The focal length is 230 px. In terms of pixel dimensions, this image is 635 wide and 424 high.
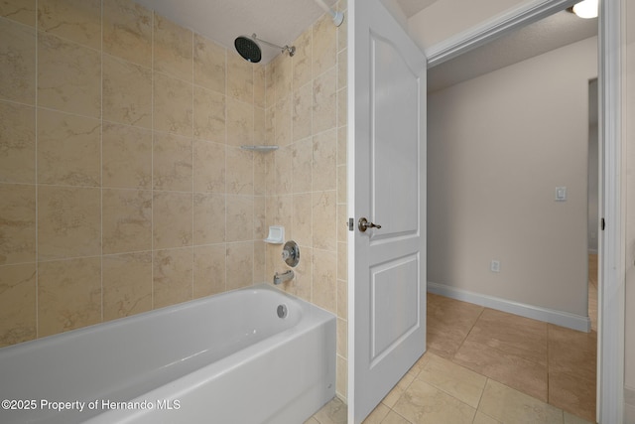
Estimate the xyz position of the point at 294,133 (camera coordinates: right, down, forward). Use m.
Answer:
(-0.16, -0.53, 1.56)

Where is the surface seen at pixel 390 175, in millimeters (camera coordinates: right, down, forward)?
(376, -189, 1189)

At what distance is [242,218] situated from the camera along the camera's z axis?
1.73 m

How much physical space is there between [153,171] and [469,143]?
2807mm

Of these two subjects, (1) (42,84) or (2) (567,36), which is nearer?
(1) (42,84)

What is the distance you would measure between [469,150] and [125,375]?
3.23 meters

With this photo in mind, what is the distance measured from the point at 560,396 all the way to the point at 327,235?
1484 mm

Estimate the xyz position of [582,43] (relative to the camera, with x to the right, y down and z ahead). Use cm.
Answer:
(210, -134, 183)

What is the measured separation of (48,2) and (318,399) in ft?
7.45

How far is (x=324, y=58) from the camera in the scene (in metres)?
1.34

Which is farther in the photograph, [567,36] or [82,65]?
[567,36]

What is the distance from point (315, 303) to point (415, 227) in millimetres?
768

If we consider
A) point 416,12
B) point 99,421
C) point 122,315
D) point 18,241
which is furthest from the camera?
point 416,12

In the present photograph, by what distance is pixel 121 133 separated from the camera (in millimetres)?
1234

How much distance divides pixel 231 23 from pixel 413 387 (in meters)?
2.41

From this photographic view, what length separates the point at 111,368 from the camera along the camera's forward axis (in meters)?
1.16

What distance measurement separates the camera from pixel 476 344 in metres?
1.70

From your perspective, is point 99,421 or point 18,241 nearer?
point 99,421

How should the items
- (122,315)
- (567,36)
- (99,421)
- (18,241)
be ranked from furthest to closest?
(567,36)
(122,315)
(18,241)
(99,421)

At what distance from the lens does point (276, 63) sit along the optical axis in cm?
173

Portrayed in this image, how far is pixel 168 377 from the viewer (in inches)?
50.0

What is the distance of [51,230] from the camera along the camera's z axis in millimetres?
1073

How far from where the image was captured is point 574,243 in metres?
1.88
